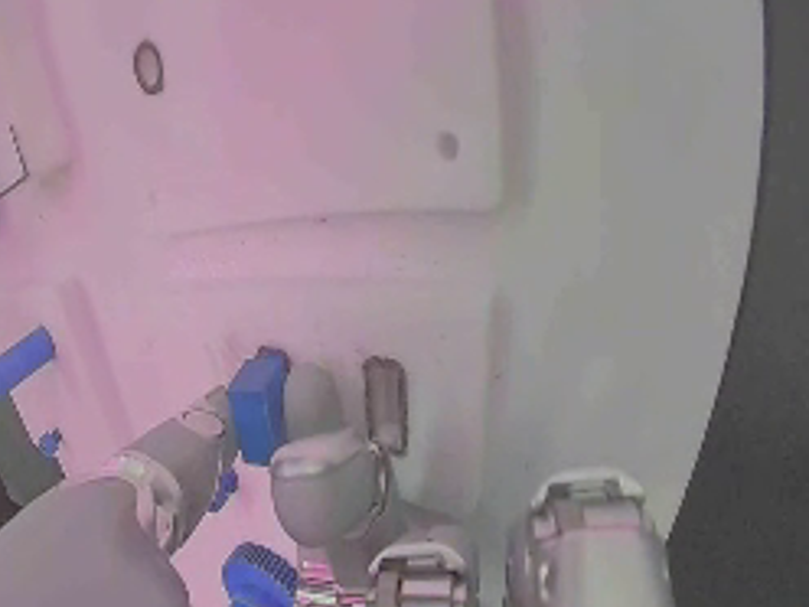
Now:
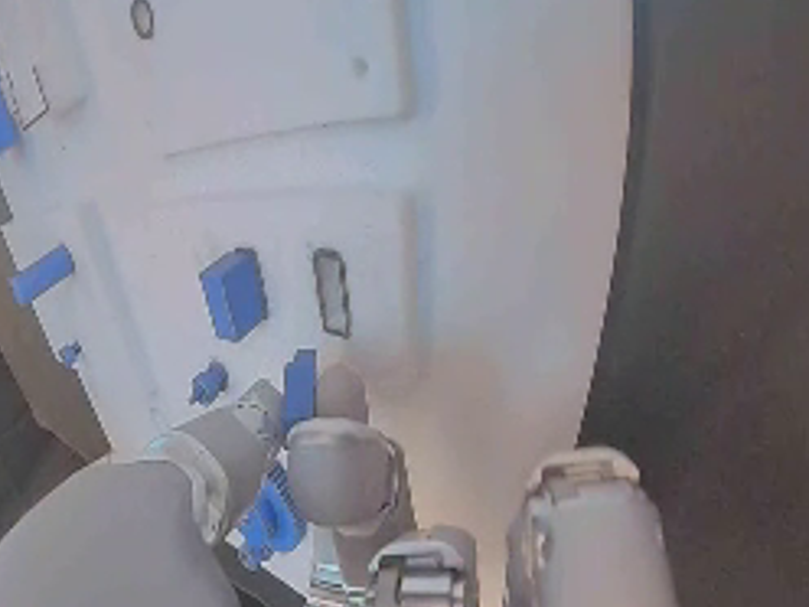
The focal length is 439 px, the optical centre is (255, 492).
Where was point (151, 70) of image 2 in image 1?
[158, 132]
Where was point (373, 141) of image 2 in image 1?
[449, 234]
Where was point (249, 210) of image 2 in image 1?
[282, 305]
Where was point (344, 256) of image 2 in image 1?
[405, 366]
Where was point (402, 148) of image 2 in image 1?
[486, 245]
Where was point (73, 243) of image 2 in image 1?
[54, 325]
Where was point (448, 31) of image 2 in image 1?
[553, 111]
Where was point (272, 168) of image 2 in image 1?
[313, 256]
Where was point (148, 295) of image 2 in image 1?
[143, 388]
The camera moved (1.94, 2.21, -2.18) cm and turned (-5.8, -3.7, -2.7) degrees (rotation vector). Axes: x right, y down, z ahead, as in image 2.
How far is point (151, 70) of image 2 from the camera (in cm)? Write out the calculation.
In image 1: (158, 132)
Lens distortion: too large to triangulate
Depth by eye ≈ 12.4 cm
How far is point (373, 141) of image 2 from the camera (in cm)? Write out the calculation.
In image 1: (449, 234)
Lens distortion: too large to triangulate
Depth by eye ≈ 9.9 cm
